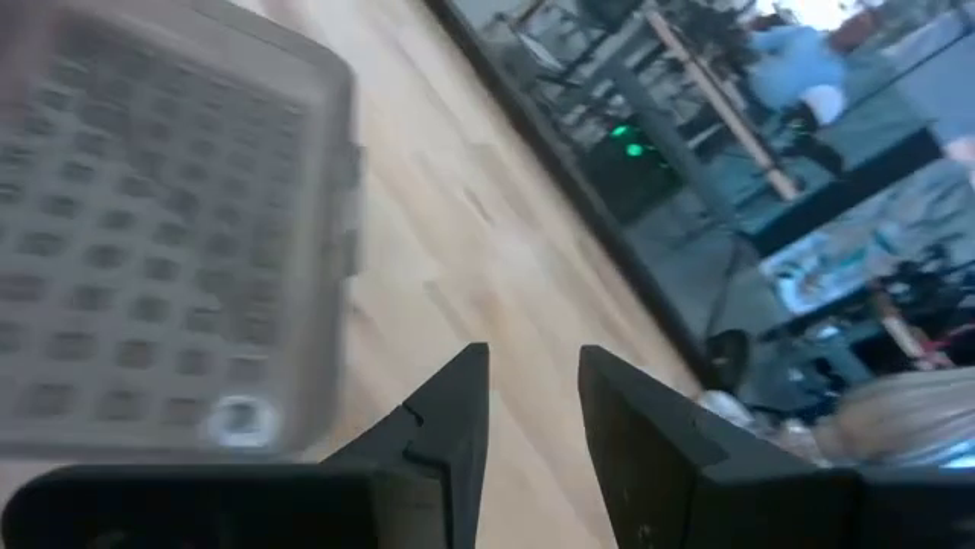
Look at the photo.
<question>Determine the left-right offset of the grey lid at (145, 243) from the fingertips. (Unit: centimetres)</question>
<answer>Left by 14.4 cm.</answer>
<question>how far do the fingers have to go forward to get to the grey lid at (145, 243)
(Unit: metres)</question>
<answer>0.087 m.</answer>
